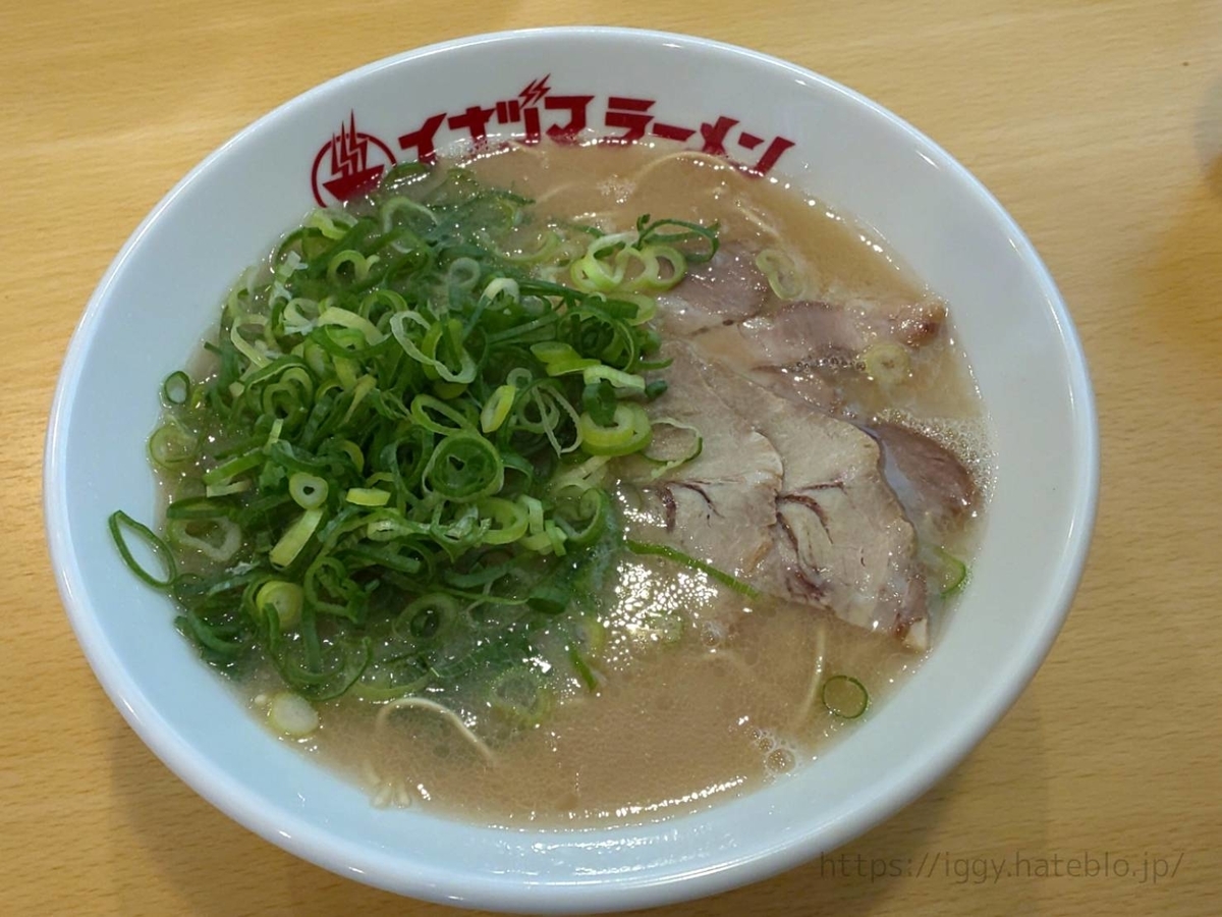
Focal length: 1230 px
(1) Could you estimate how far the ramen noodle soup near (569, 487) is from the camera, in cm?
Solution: Somewhere near 24 centimetres.
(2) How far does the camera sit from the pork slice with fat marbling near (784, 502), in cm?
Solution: 25 centimetres from the camera.
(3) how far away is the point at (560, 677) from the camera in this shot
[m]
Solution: Close to 0.24 metres.
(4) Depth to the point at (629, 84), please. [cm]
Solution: The point at (629, 84) sits about 28 centimetres away.
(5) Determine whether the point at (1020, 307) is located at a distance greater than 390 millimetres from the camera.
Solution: Nope
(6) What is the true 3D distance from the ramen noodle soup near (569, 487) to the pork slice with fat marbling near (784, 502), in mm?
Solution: Roughly 43 millimetres in a straight line.
